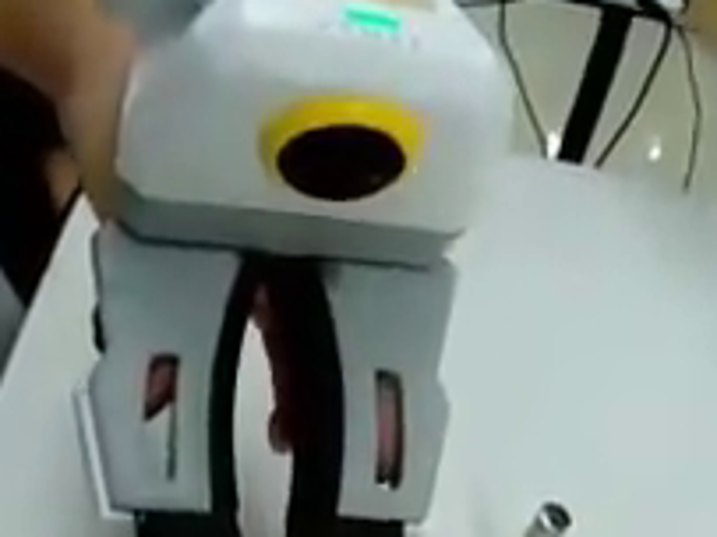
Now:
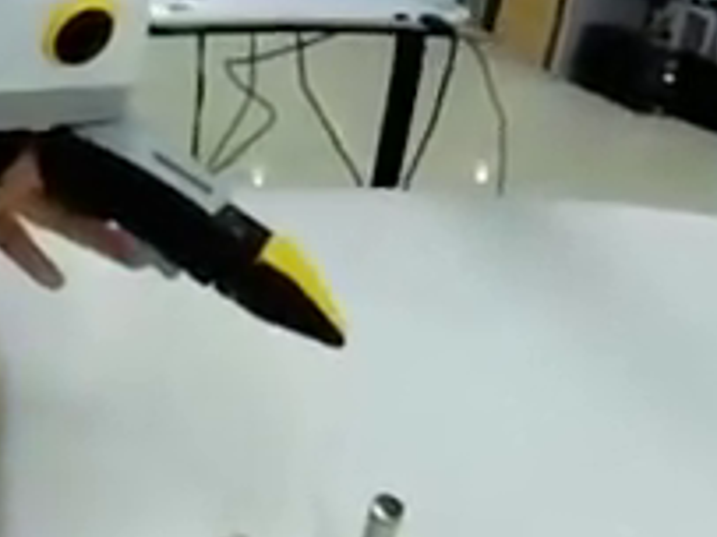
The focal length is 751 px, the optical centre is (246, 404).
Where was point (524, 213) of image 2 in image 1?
[707, 219]
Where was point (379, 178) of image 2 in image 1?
[566, 150]
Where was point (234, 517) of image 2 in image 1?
hidden
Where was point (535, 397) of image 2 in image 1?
[697, 415]
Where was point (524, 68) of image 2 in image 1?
[715, 56]
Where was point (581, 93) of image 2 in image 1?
out of view
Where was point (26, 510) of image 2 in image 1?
hidden
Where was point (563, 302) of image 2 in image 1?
out of view
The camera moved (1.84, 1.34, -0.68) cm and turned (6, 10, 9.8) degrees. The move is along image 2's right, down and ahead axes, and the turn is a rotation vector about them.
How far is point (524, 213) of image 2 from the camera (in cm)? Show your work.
Same point in image 1: (707, 219)
Lens distortion: too large to triangulate
Depth by eye ~ 61.0 cm
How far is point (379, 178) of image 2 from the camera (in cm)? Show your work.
Same point in image 1: (566, 150)
Lens distortion: too large to triangulate
Depth by eye ~ 85.0 cm
